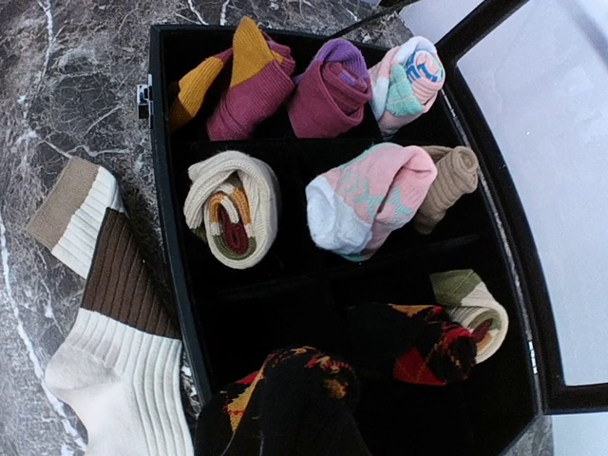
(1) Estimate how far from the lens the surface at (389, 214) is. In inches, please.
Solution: 6.2 inches
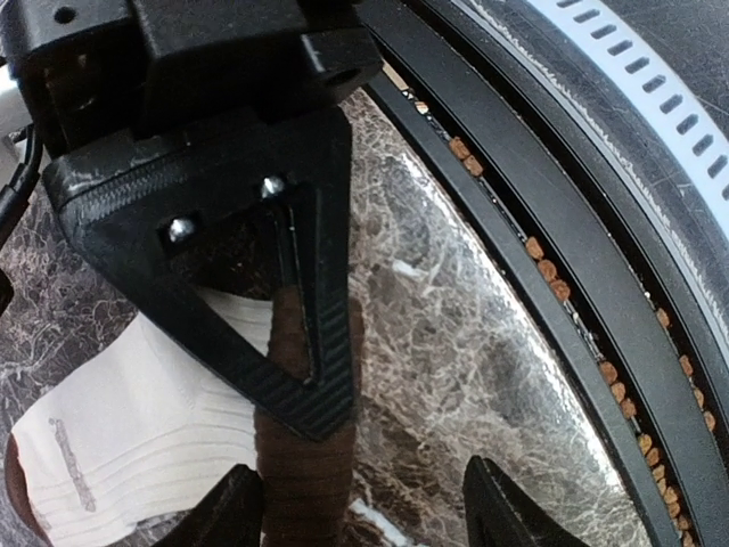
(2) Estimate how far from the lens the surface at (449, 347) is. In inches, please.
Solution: 4.7 inches
